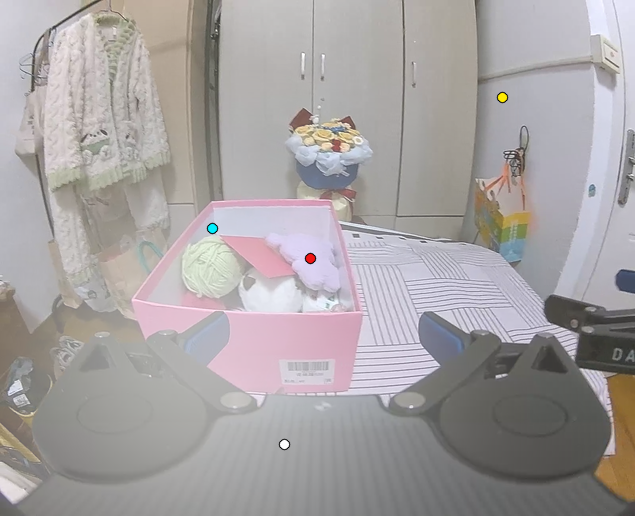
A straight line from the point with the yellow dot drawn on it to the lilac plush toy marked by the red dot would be 107cm long.
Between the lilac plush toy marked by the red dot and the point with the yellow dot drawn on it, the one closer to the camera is the lilac plush toy marked by the red dot.
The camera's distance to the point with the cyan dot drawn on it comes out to 47cm.
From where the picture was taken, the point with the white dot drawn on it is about 5cm away.
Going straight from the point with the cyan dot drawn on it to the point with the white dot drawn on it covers 46cm.
